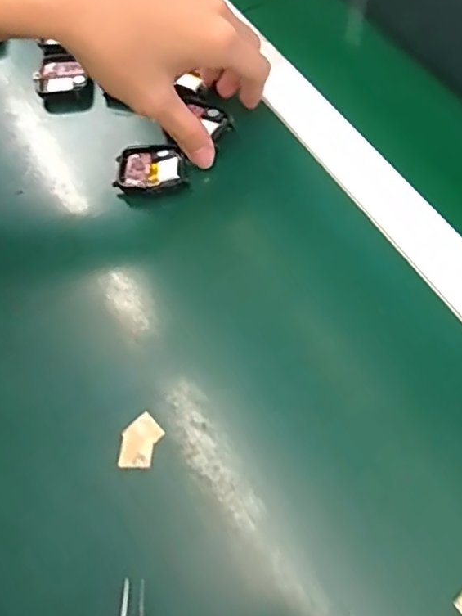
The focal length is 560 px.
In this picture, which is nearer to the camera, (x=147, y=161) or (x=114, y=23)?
(x=114, y=23)

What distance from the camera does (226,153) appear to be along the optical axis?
385 millimetres

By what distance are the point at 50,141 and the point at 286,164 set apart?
0.169 m

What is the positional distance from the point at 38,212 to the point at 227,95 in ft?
0.510

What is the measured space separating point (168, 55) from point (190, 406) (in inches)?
7.60

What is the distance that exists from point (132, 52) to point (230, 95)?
0.120 meters

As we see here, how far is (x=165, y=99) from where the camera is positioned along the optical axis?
1.060 feet

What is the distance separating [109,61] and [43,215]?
121mm

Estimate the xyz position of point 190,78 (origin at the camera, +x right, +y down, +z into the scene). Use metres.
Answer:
(-0.032, -0.176, 0.408)

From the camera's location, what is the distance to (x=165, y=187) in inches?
14.40

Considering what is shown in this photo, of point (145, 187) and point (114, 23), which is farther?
point (145, 187)

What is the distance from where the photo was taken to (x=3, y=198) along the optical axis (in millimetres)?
380

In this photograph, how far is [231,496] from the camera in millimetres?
295

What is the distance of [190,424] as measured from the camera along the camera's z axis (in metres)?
0.309

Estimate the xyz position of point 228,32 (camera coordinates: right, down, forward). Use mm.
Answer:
(-3, -164, 309)

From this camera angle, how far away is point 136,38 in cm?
29.2

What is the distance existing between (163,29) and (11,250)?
6.62 inches

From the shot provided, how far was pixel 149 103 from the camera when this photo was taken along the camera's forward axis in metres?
0.323

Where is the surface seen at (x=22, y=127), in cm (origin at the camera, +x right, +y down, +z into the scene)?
(-15.0, -13.4, 40.9)

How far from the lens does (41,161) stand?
391 millimetres

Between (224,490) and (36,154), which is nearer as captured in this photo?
(224,490)
